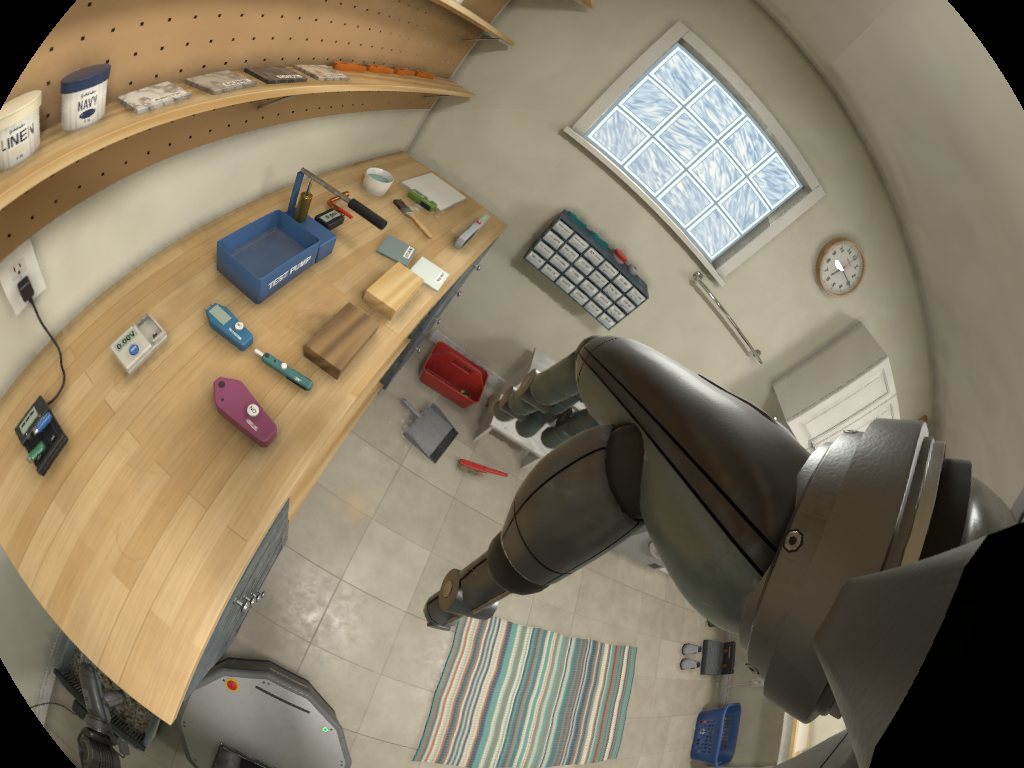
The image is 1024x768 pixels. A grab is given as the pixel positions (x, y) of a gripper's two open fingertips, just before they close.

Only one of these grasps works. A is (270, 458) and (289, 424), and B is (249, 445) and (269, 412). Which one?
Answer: B

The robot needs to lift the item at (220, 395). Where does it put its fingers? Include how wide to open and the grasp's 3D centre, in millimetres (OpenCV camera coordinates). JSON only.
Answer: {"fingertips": [[230, 433], [260, 398]], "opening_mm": 87, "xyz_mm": [-458, 54, 479]}

